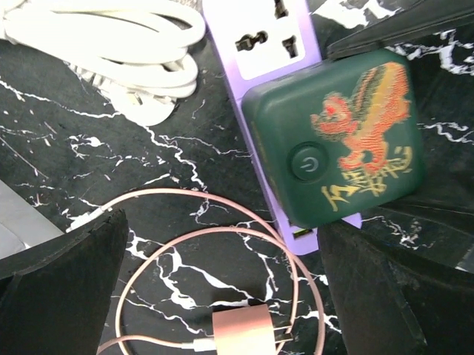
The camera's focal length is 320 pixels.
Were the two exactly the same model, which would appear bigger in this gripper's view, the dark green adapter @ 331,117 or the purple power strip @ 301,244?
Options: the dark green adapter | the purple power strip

the dark green adapter

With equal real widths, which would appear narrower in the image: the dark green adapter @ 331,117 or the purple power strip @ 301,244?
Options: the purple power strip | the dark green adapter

the purple power strip

